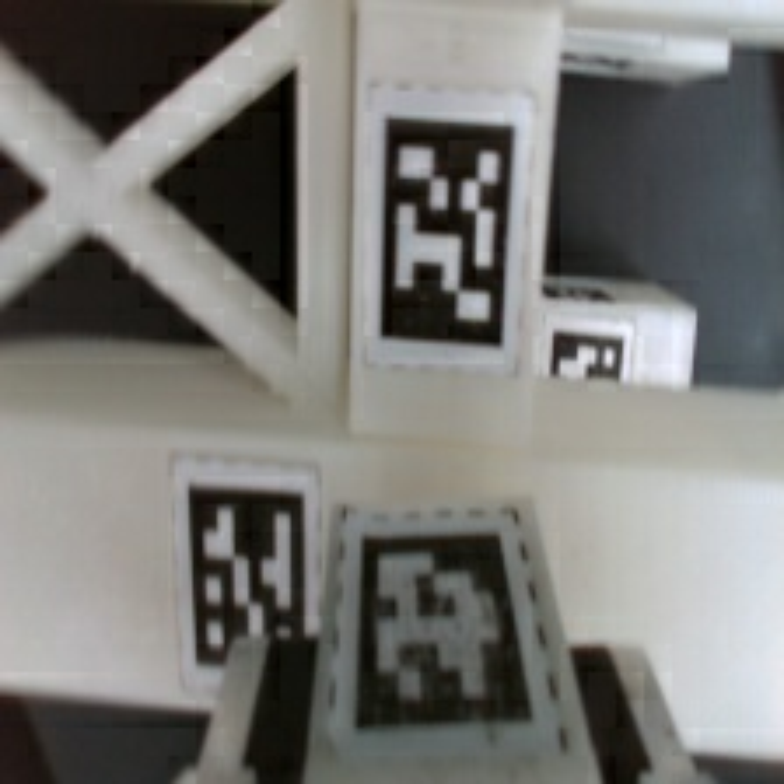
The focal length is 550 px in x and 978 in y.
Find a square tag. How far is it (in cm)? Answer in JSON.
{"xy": [446, 239], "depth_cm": 9.4}
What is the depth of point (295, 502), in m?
0.102
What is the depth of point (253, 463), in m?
0.101
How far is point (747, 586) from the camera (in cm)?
10.0
